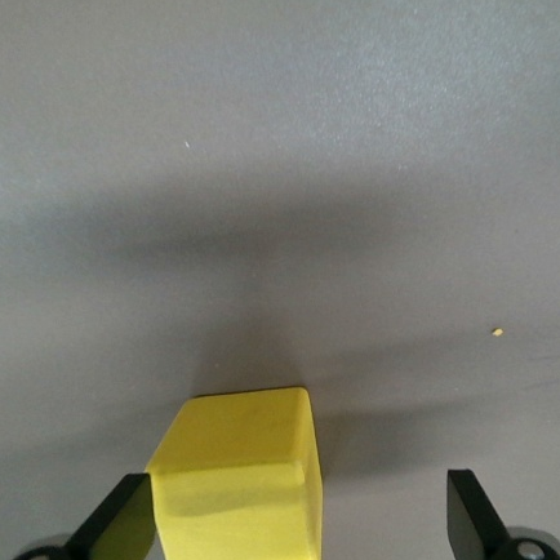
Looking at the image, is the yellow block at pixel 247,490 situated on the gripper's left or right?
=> left
